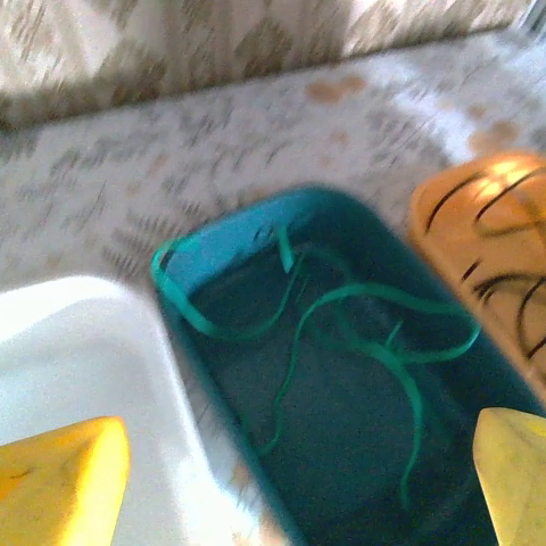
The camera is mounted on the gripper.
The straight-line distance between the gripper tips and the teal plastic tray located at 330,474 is 20.8 centimetres.
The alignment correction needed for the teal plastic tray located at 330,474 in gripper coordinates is 2.1 centimetres right and 16.4 centimetres down.
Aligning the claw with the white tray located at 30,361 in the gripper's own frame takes 17.6 centimetres left and 10.6 centimetres down.
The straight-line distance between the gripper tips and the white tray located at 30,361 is 26.3 centimetres.
